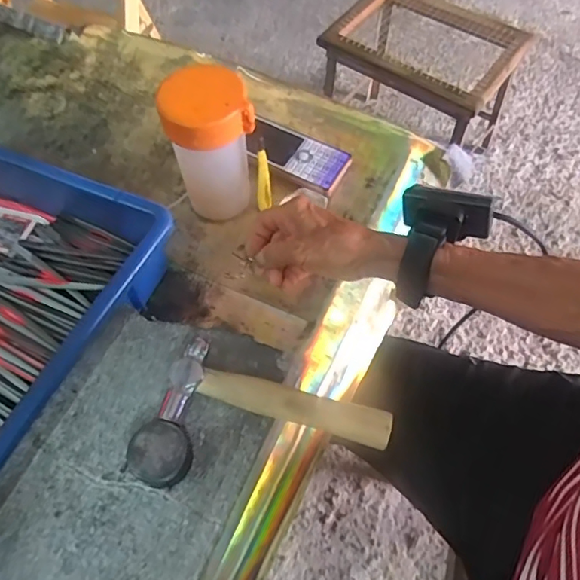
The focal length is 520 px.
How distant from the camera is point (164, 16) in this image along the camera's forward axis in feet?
5.034

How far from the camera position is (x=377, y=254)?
398 mm

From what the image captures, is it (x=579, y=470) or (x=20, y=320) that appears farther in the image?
(x=20, y=320)

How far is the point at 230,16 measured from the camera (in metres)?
1.506

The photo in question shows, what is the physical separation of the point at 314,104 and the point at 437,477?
1.309ft

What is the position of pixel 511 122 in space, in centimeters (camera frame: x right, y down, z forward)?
(56.0, -42.3, 132.2)

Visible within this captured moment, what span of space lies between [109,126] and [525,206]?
95.8cm

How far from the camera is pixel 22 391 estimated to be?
392mm

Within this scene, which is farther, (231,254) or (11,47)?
(11,47)

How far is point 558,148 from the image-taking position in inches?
50.14

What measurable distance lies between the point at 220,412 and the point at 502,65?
0.878 m

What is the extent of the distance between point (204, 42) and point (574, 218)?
1.084 m

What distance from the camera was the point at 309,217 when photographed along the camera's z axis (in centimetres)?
41.7

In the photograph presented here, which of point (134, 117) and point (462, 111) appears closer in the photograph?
point (134, 117)

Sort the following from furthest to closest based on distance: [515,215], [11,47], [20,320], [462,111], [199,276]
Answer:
[515,215] → [462,111] → [11,47] → [199,276] → [20,320]

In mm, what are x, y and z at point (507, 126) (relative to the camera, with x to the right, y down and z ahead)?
(544, -408, 1310)

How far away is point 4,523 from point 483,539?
351 millimetres

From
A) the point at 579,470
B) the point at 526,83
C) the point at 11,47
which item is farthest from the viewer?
the point at 526,83

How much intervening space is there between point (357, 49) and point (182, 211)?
641 mm

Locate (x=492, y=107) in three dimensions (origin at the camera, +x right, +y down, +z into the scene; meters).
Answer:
(0.466, -0.421, 1.206)

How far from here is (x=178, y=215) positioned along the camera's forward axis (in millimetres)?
517

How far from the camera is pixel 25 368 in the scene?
1.307ft

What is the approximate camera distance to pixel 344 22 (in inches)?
40.91
